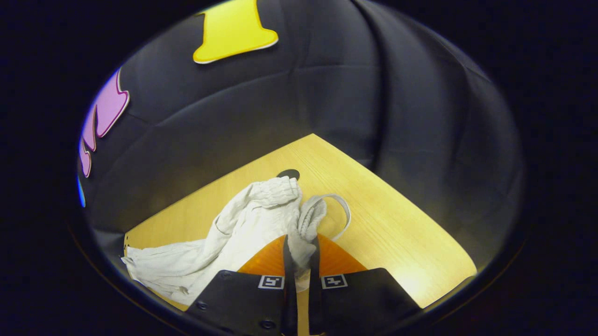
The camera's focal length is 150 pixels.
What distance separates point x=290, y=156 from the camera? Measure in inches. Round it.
approx. 15 in

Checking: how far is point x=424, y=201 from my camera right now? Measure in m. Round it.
approx. 0.36 m

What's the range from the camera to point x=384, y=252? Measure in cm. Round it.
approx. 13 cm

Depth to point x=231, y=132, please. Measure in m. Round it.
approx. 0.31 m

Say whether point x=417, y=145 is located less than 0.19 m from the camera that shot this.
no

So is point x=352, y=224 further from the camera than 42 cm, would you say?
no

